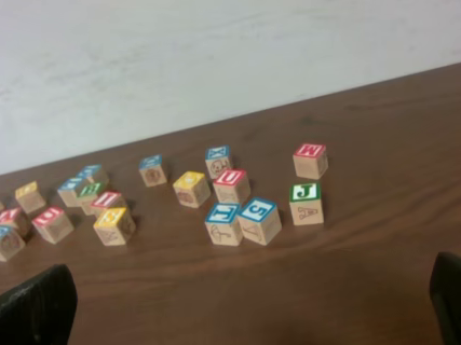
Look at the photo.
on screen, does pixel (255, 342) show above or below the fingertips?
Pixel (255, 342) appears below the fingertips in the picture.
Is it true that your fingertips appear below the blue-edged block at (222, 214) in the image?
Yes.
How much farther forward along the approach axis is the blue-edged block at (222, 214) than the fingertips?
Something like 22.6 cm.
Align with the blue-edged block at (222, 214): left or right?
Confirmed: left.
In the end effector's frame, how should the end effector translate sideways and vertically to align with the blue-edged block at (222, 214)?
It's 2.3 cm left and 11.9 cm down.
